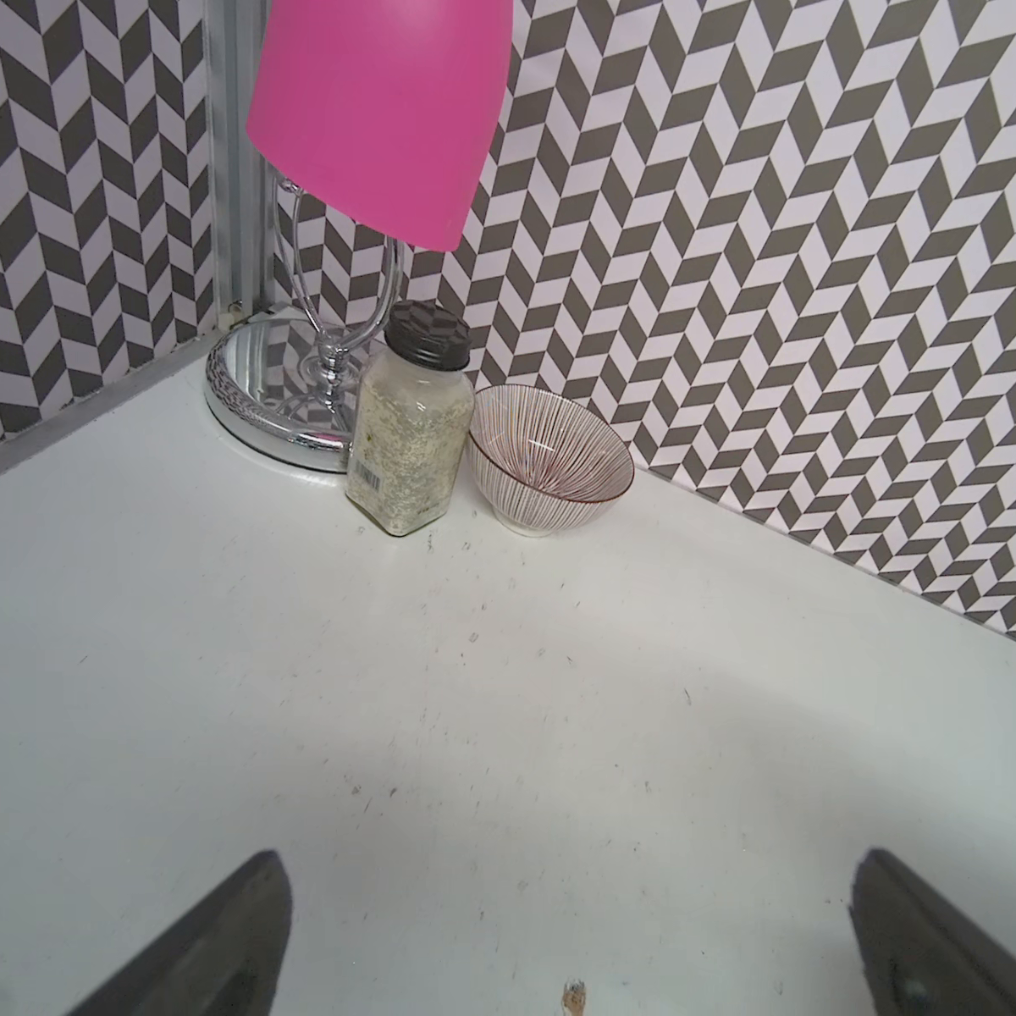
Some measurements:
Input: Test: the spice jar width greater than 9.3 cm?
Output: No.
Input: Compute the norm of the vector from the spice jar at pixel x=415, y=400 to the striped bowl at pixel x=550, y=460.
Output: 14.3 cm.
